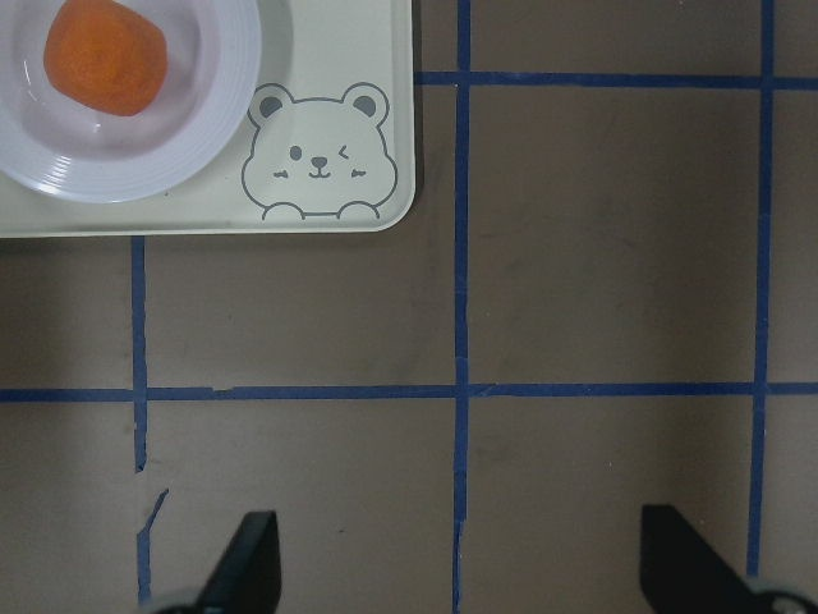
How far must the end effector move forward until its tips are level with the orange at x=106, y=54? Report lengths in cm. around 26 cm
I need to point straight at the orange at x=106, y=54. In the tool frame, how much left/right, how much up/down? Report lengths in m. 0.22 m to the left, 0.20 m up
